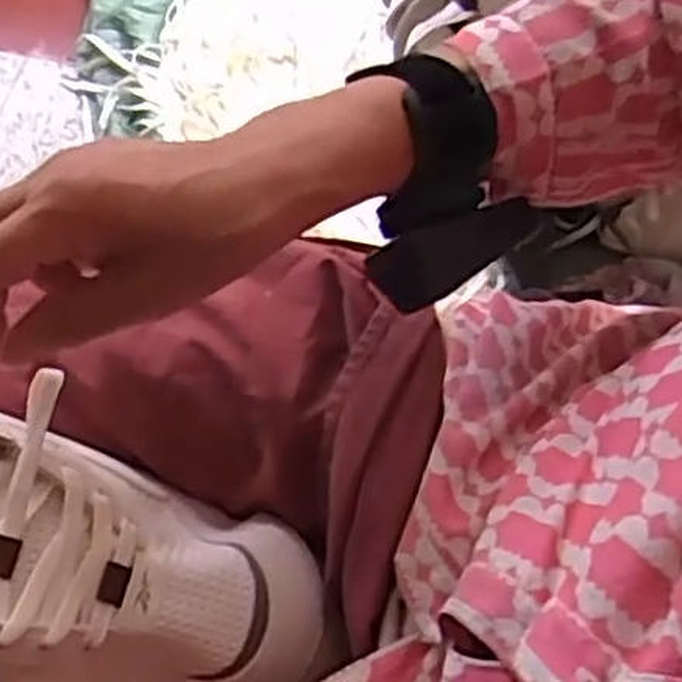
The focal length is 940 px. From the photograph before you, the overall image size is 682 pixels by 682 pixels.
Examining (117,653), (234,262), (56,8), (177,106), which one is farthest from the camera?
(56,8)

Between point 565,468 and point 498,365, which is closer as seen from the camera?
point 565,468

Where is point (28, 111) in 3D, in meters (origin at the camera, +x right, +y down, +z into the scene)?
(-0.354, -0.259, 1.023)

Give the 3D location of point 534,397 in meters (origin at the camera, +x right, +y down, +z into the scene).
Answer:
(0.082, 0.023, 0.411)

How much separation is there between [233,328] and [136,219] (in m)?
0.126

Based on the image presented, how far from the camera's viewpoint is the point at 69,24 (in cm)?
118.6

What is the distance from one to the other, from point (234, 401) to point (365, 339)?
0.065 meters

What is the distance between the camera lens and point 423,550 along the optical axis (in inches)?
14.71

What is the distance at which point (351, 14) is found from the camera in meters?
1.051

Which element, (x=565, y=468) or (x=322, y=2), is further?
(x=322, y=2)

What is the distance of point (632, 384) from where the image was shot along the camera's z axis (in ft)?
1.172

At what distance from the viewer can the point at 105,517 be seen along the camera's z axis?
0.388 meters

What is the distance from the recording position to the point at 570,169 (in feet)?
1.293

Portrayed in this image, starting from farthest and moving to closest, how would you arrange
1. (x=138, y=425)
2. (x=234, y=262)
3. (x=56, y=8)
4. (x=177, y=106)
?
1. (x=56, y=8)
2. (x=177, y=106)
3. (x=138, y=425)
4. (x=234, y=262)

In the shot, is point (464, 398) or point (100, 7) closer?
point (464, 398)

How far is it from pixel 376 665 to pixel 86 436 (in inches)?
6.31

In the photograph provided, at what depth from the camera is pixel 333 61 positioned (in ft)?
3.344

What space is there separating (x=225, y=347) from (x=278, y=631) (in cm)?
12.2

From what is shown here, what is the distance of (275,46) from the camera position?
1022 mm

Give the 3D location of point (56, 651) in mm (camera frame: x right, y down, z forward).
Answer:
(-110, 119, 371)

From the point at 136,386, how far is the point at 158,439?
26 millimetres

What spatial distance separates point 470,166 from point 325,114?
0.063 metres

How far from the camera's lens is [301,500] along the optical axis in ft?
1.405
